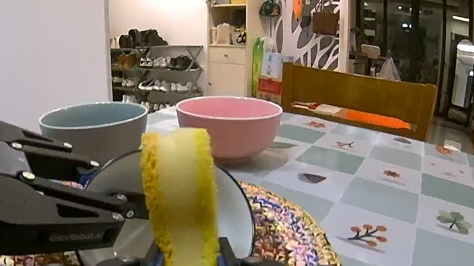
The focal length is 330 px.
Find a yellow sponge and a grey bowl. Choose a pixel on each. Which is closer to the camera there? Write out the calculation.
Yellow sponge: pixel (177, 164), depth ≈ 12.6 cm
Grey bowl: pixel (106, 130), depth ≈ 39.3 cm
Depths: 12.6 < 39.3
Closer: yellow sponge
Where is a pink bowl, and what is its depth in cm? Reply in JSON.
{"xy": [241, 126], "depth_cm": 42.3}
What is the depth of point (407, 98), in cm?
66.8
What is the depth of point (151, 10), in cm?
295.9
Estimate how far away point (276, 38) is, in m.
2.710
